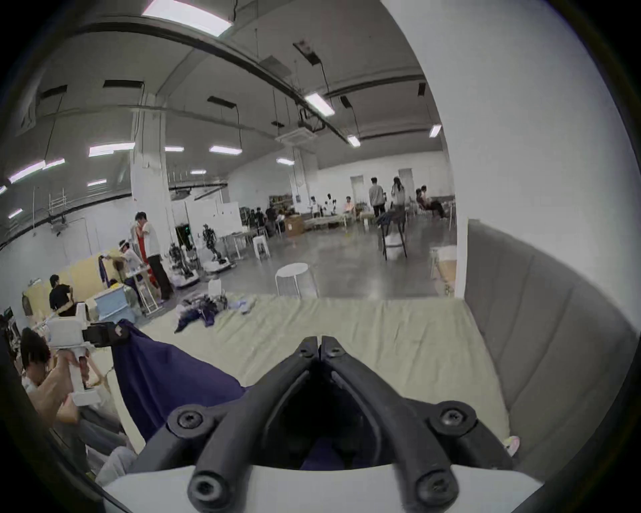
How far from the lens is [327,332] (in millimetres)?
779

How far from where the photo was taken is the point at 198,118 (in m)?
3.572

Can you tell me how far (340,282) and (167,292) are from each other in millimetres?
3234

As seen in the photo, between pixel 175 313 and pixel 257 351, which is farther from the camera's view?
pixel 175 313

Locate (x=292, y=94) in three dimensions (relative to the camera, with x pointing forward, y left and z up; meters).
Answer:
(3.169, 0.628, 3.609)

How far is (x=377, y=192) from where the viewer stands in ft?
19.226

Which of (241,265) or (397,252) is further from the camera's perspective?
(241,265)

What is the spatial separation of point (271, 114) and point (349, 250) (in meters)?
6.799

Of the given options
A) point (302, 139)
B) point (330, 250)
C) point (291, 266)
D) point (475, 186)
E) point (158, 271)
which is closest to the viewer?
point (475, 186)

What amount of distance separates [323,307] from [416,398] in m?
0.665

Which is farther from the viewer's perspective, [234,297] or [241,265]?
[241,265]

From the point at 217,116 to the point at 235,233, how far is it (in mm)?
4942

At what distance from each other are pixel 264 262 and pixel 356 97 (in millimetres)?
7401

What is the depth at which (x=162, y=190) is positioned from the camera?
3.509m

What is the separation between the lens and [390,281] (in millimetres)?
2259

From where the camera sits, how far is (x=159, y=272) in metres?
2.772

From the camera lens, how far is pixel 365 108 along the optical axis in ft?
22.090

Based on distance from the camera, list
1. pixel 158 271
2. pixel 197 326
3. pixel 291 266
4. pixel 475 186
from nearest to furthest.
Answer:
pixel 475 186 < pixel 197 326 < pixel 291 266 < pixel 158 271

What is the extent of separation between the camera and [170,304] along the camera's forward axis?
2.615 m

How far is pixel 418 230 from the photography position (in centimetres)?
492.2

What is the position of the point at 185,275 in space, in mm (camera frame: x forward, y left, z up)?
(3349, 2858, -379)

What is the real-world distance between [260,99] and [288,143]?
7.291 ft

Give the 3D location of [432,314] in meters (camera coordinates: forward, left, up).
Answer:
(0.733, -0.500, -0.255)
